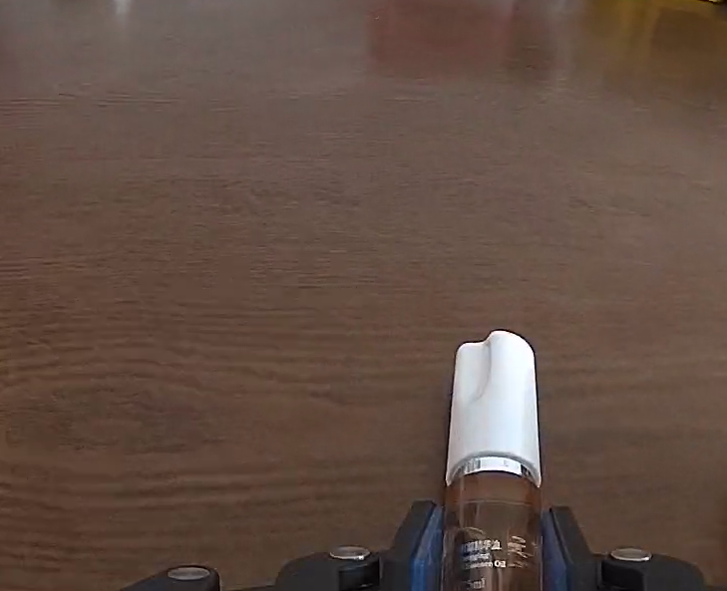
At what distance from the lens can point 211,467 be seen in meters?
0.182

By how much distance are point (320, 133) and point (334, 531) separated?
196 millimetres

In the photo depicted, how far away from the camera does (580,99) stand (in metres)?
0.377

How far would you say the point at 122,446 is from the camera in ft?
0.607

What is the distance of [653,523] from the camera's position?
173 mm

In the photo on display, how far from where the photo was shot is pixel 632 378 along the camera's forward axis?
214mm

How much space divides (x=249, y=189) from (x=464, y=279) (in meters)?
0.092

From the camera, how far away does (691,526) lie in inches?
6.78

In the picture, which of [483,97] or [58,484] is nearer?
[58,484]

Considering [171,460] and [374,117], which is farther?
[374,117]

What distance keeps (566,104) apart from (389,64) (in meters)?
0.097

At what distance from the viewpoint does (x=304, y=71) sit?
0.376 m

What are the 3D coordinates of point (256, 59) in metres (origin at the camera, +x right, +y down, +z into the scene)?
(-0.060, -0.126, 0.386)

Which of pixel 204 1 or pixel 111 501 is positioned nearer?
pixel 111 501

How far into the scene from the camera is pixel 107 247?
249 mm

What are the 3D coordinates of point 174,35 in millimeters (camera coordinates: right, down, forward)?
(-115, -152, 412)

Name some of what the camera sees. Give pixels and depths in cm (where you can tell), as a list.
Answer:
- bench (275,162): 29.9 cm
- little bottle (492,531)

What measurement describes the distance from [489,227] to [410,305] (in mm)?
57
